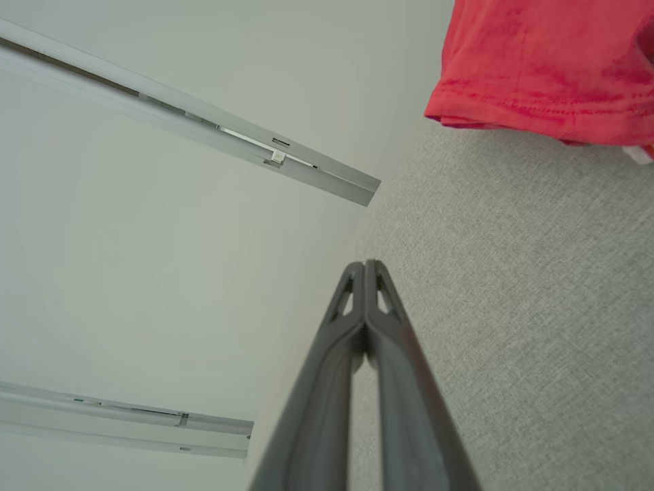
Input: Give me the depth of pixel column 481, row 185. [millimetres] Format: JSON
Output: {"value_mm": 223}
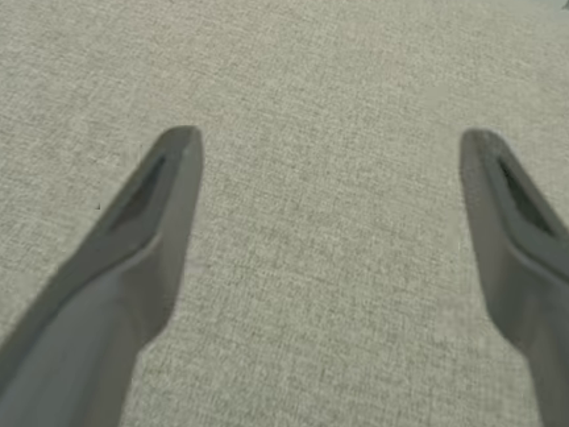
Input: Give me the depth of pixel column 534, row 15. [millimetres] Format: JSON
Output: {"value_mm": 381}
